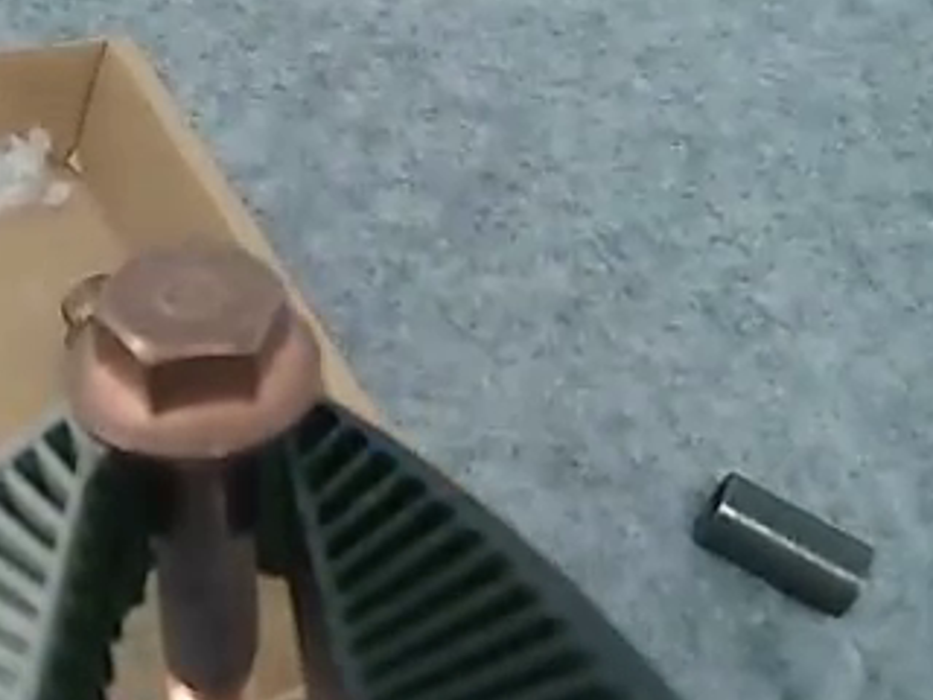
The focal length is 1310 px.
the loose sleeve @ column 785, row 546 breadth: 0.018 m
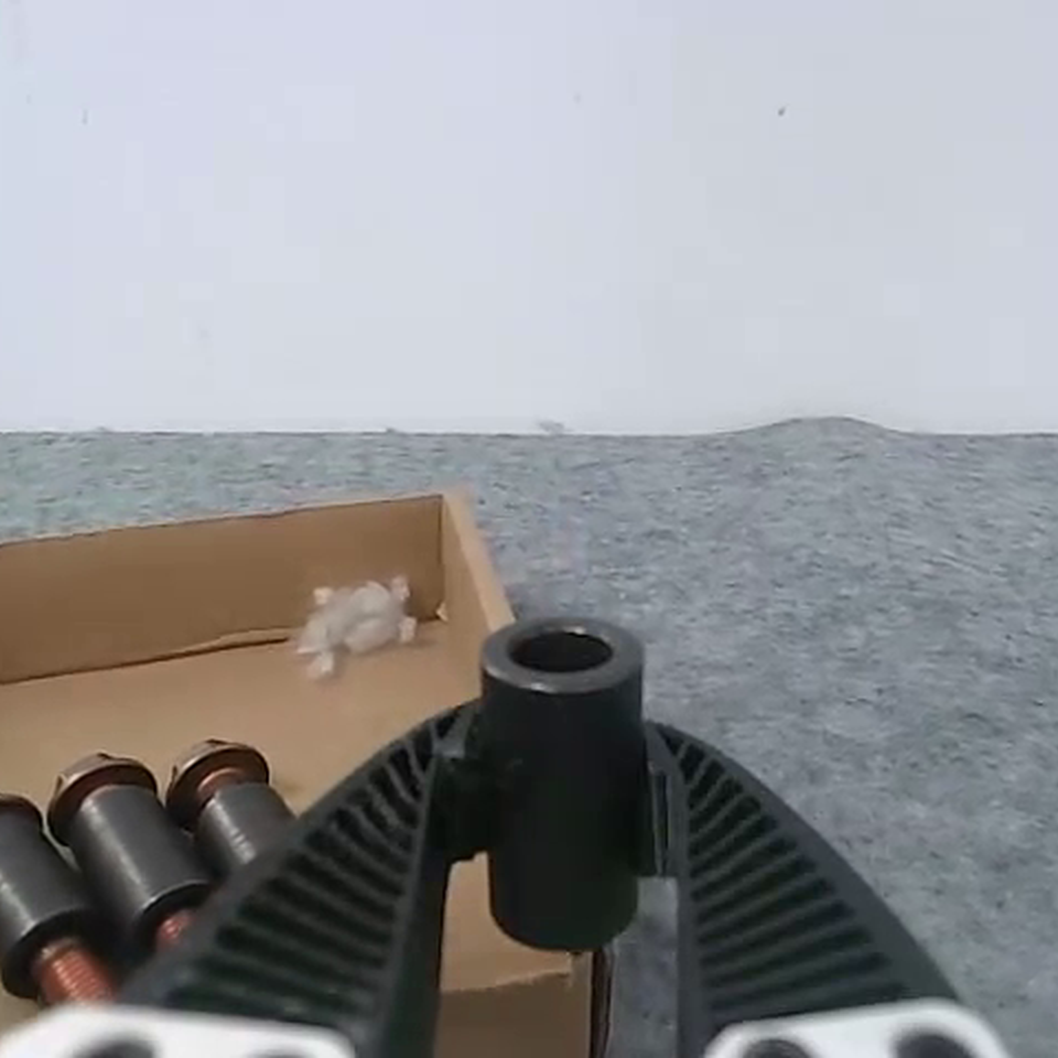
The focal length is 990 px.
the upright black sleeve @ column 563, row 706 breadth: 0.018 m
